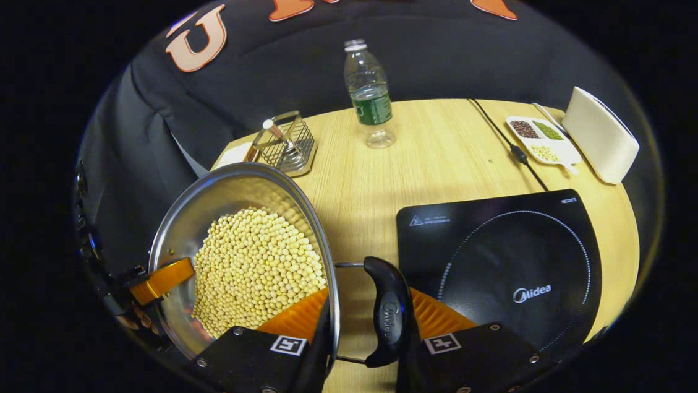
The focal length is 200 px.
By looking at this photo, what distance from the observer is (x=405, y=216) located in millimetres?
207

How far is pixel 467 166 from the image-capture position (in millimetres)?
275

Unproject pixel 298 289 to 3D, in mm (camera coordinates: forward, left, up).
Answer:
(153, 46, -93)

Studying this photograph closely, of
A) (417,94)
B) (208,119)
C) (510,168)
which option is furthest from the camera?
(208,119)

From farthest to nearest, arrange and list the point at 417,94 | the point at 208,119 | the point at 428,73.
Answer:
the point at 208,119, the point at 417,94, the point at 428,73

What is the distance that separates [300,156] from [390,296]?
305mm

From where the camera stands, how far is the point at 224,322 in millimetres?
143

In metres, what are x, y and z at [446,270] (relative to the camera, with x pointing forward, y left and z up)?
(0.157, -0.091, -0.079)

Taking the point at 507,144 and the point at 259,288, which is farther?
the point at 507,144

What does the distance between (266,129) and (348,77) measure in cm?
14.5

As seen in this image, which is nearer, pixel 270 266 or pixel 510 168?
pixel 270 266

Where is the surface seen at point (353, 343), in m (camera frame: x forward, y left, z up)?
(0.169, -0.001, -0.193)

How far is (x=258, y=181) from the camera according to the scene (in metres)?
0.174

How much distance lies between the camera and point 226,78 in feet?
1.292

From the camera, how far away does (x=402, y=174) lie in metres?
0.305

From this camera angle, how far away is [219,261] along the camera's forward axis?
0.613 ft

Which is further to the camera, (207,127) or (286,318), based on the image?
(207,127)

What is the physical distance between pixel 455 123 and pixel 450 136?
5.7 cm

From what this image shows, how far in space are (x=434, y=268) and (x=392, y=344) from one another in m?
0.108

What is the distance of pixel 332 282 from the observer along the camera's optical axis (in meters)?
0.097

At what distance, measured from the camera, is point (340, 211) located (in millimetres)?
294

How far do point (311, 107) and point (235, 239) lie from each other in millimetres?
484
